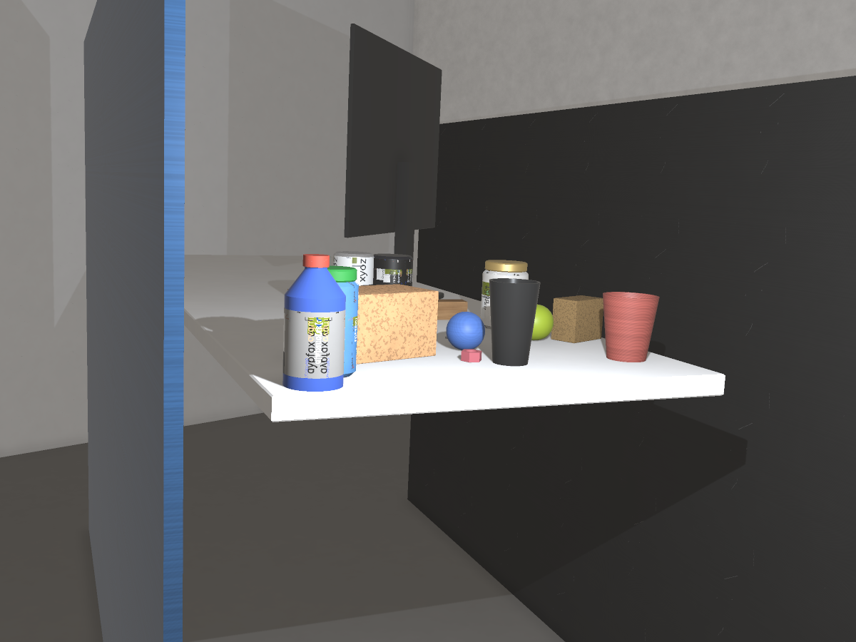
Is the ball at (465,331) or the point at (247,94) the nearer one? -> ball at (465,331)
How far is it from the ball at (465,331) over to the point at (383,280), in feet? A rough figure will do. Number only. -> 1
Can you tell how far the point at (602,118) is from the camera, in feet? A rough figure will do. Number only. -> 7
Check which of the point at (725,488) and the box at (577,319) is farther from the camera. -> point at (725,488)
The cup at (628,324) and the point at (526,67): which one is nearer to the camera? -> cup at (628,324)
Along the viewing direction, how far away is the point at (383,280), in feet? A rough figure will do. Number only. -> 5
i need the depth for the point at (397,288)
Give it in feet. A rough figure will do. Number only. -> 4
